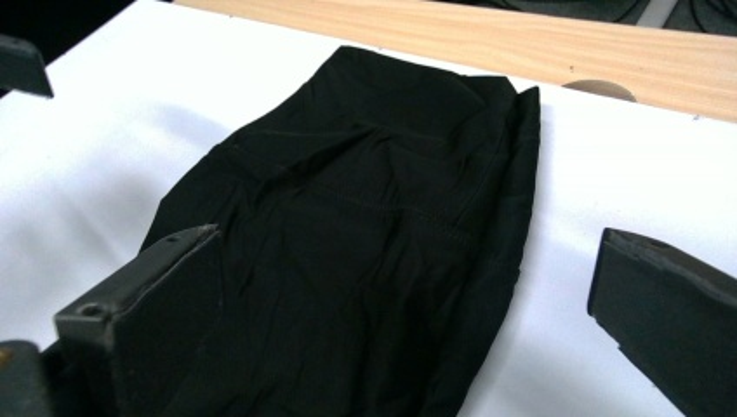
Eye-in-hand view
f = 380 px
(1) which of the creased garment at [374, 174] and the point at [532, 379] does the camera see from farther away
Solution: The creased garment at [374, 174].
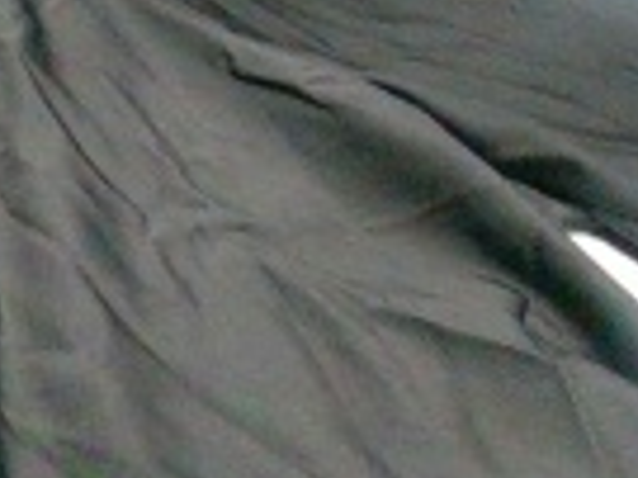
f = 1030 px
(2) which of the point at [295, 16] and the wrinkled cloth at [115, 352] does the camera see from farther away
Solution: The point at [295, 16].
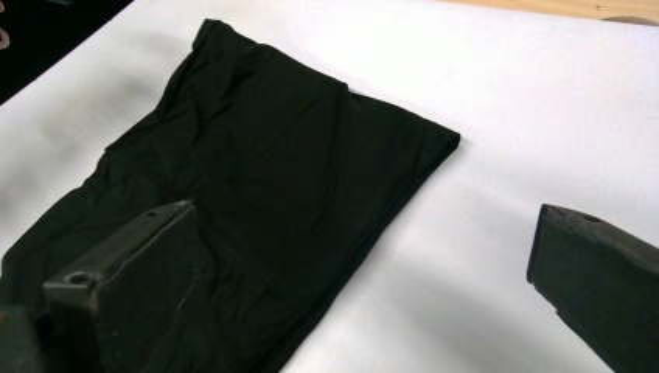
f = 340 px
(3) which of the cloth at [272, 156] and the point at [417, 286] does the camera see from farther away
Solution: The cloth at [272, 156].
